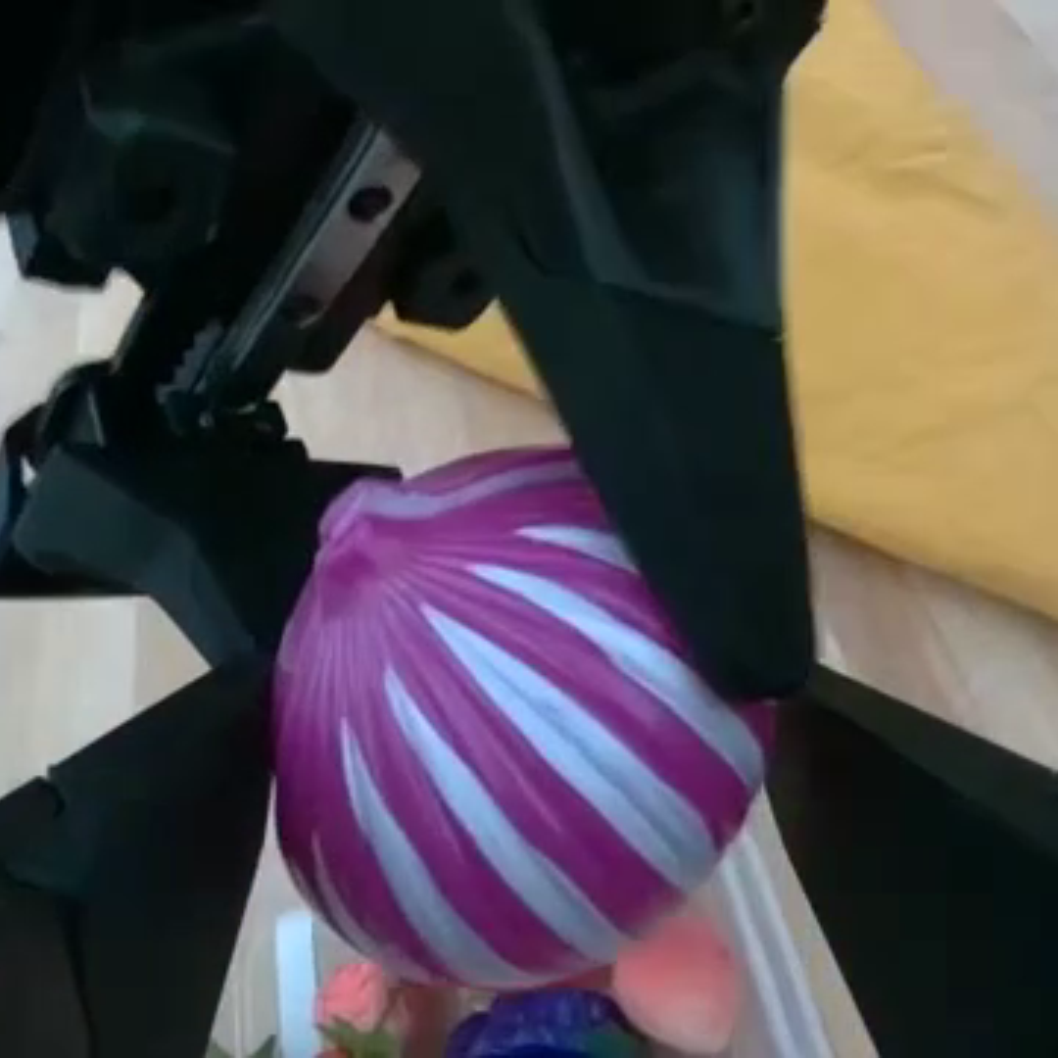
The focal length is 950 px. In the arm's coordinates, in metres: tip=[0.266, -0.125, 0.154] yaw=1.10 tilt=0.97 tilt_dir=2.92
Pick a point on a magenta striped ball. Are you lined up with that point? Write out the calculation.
Magenta striped ball: pixel (524, 765)
Spot straight below the gripper: (681, 928)
Offset right in the picture ≈ 0.006 m, after correcting for the viewing angle (in raw pixels, the point is left of the landing spot)
Offset up in the picture ≈ -0.018 m, after correcting for the viewing angle (in raw pixels, the point is above the landing spot)
Picture right, in the arm's axes = (cos(yaw), sin(yaw)) = (cos(1.10), sin(1.10)) = (0.454, 0.891)
Picture up, in the arm's axes = (-sin(yaw), cos(yaw)) = (-0.891, 0.454)
Move = offset right * picture right + offset up * picture up = 0.006 * (0.454, 0.891) + (-0.018) * (-0.891, 0.454) = (0.019, -0.003) m
Target = tip + move = (0.266, -0.125) + (0.019, -0.003) = (0.285, -0.128) m
Length of the move = sqrt(0.019^2 + (-0.003)^2) = 0.019 m
Lined up (within 0.02 m)? 0.019 < 0.02, so yes
